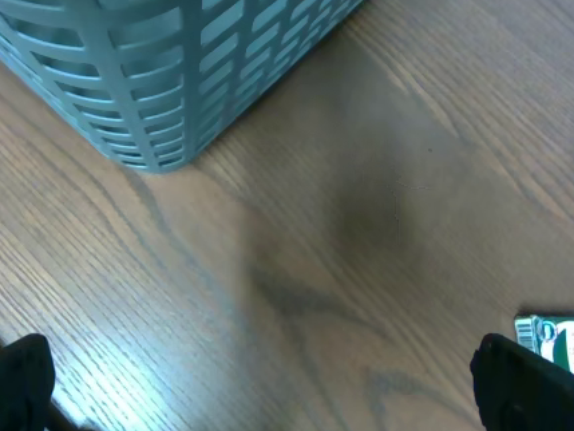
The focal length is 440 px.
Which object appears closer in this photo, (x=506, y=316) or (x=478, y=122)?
(x=506, y=316)

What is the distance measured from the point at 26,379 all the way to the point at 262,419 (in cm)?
25.7

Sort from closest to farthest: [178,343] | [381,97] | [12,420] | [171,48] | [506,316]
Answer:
[12,420] < [171,48] < [178,343] < [506,316] < [381,97]

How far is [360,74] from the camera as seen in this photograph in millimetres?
402

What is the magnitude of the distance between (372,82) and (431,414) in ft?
0.924

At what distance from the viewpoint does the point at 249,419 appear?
31.1 centimetres

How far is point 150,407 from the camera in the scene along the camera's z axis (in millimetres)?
301

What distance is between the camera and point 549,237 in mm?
391

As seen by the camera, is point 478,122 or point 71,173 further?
point 478,122

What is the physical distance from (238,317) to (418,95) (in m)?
0.258

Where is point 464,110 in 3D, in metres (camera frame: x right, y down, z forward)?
(0.164, -0.098, 0.411)

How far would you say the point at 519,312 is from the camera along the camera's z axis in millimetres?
368

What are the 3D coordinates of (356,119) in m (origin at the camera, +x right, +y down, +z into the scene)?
(0.061, -0.085, 0.390)

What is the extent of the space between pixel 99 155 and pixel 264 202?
0.453 ft

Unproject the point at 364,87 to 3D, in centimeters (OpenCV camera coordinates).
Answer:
(7.0, -11.7, 39.9)

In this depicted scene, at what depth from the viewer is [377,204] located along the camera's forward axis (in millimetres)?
372

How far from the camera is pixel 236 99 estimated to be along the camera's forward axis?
0.981 feet

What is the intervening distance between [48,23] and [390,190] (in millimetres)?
294

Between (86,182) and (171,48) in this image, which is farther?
(86,182)

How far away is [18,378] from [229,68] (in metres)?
0.189

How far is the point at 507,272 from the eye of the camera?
0.375 meters

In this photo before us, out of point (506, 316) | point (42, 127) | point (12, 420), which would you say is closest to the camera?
point (12, 420)

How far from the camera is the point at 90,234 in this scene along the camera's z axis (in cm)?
32.4
